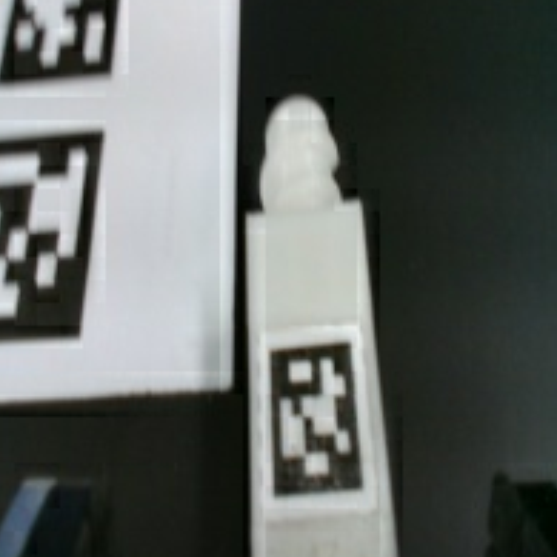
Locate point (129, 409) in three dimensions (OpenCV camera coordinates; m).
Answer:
(-0.046, 0.023, 0.138)

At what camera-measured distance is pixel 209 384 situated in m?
0.139

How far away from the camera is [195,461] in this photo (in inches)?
5.23

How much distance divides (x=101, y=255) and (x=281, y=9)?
87 mm

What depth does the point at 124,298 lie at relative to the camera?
148mm

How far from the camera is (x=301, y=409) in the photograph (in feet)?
0.344

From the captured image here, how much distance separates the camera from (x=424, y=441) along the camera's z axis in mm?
131

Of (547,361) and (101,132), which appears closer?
(547,361)

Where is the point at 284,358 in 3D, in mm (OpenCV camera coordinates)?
(1, 11, 109)

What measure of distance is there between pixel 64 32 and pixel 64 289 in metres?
0.068

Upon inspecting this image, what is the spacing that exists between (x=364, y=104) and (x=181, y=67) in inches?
2.77

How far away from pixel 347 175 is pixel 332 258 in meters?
0.047

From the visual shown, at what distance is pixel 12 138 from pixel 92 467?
0.084 m

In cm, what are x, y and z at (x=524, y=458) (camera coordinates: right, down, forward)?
(6.9, 2.8, 12.8)

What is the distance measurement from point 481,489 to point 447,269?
3.9 centimetres

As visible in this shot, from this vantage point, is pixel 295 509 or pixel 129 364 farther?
pixel 129 364

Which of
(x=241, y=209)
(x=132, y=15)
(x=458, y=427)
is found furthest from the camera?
(x=132, y=15)

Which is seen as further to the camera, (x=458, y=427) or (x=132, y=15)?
(x=132, y=15)

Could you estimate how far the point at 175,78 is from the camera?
0.567 ft

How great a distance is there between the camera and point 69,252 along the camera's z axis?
0.154 metres

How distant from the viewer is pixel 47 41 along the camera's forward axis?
0.182m

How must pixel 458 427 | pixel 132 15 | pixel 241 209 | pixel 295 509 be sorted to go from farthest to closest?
pixel 132 15 → pixel 241 209 → pixel 458 427 → pixel 295 509

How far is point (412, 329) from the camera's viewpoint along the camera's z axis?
0.140 meters
